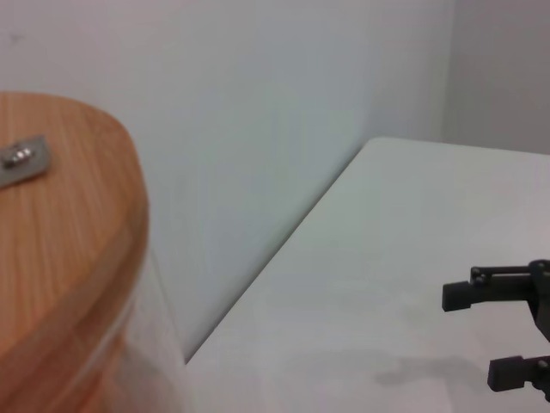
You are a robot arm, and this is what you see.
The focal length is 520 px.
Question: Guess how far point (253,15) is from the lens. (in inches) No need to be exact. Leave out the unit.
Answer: 18

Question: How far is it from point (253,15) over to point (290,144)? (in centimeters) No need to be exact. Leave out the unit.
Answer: 15

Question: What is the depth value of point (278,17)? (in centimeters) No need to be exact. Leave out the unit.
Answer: 48

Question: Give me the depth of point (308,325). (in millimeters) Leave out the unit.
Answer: 458

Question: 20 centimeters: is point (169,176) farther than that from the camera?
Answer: Yes

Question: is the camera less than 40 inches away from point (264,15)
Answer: Yes

